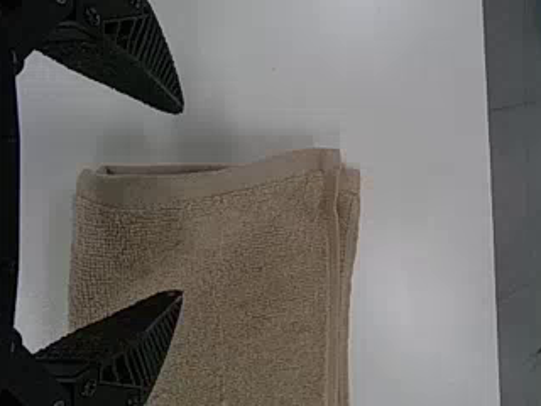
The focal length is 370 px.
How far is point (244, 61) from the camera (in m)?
0.21
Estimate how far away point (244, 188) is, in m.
0.21
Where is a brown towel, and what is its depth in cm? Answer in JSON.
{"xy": [235, 234], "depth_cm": 21.6}
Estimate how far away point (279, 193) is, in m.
0.22
